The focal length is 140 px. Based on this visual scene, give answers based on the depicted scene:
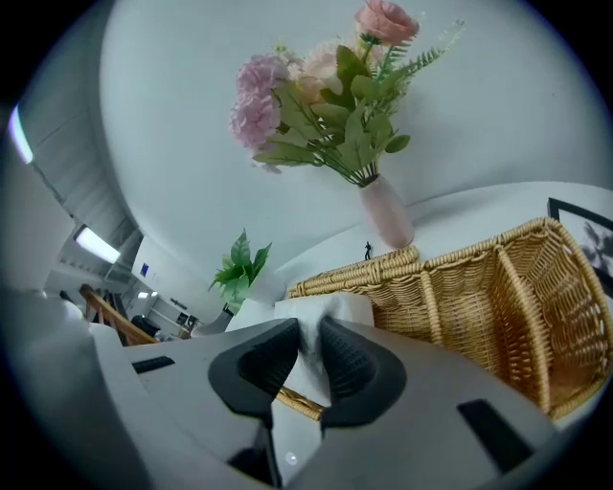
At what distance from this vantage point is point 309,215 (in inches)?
15.03

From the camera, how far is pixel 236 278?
0.958 feet

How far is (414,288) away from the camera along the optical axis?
0.129 m

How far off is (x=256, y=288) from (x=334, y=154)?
31.9 cm

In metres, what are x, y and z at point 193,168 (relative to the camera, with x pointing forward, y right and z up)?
(0.359, -0.372, 0.253)

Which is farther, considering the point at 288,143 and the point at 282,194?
the point at 282,194

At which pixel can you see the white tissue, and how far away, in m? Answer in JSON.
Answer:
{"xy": [309, 337], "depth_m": 0.101}

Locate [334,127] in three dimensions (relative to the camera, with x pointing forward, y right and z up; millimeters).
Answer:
(116, 25, 117)

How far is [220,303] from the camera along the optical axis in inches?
92.41

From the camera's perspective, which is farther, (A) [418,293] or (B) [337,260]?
(B) [337,260]

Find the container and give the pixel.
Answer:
(479,286)

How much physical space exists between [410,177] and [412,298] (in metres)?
0.225

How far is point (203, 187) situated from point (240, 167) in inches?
8.13

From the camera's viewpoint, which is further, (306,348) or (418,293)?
(418,293)

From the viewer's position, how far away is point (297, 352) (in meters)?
0.102

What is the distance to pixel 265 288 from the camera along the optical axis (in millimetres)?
349

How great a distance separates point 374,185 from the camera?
179mm

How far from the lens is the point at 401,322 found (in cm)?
15.9

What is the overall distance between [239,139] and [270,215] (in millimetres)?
340
